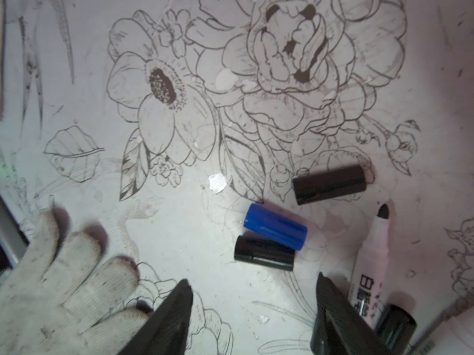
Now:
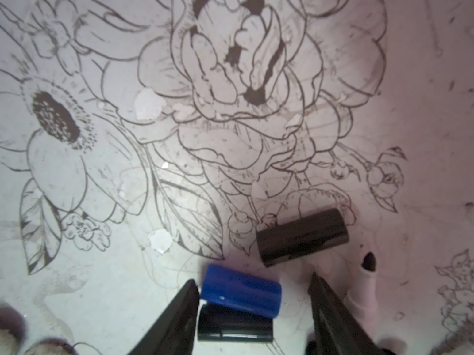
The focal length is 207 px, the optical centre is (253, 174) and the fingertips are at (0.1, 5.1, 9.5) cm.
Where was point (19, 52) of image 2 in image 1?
[149, 43]
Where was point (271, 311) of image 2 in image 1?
[295, 244]
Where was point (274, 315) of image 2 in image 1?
[297, 248]
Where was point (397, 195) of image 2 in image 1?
[411, 160]
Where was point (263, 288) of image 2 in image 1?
[292, 226]
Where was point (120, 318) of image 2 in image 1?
[176, 245]
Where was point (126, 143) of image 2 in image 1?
[205, 106]
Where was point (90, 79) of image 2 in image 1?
[190, 61]
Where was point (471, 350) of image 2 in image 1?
out of view
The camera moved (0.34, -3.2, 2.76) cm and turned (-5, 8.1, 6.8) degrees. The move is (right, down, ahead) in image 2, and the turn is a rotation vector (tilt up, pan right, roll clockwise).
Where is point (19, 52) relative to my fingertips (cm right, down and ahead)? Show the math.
Same point in image 1: (149, 43)
Lens distortion: small
Without the rotation = (149, 43) rotated by (5, -8.1, -6.8) degrees = (82, 19)
Disparity in x = 82 - 19 = 63 px
Pixels from centre = 82 - 253 = -171 px
Depth = (focal length * move right - pixels from centre * move ahead) / disparity = (207 * 0.34 - (-171) * 2.76) / 63 = (70.38 - (-471.96)) / 63 = 542.34 / 63 = 8.6 cm
Right of the camera ~ -9.7 cm
Down from the camera ~ -4.7 cm
Offset = (right, down, depth) - fingertips = (-9.7, -4.7, 8.6) - (0.1, 5.1, 9.5) = (-9.8, -9.8, -0.9) cm
Between the fingers? no
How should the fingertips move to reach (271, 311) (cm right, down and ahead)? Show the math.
Same point in image 1: (295, 244)
Lens distortion: small
Without the rotation = (295, 244) rotated by (5, -8.1, -6.8) degrees = (271, 220)
Disparity in y = 220 - 311 = -91 px
Pixels from centre = 220 - 174 = 46 px
Depth = (focal length * move down - pixels from centre * move ahead) / disparity = (207 * (-3.2) - 46 * 2.76) / (-91) = (-662.4 - 126.96) / (-91) = -789.36 / (-91) = 8.7 cm
Right of the camera ~ 0.8 cm
Down from the camera ~ 5.3 cm
Offset = (right, down, depth) - fingertips = (0.8, 5.3, 8.7) - (0.1, 5.1, 9.5) = (0.7, 0.2, -0.8) cm
Between the fingers? yes
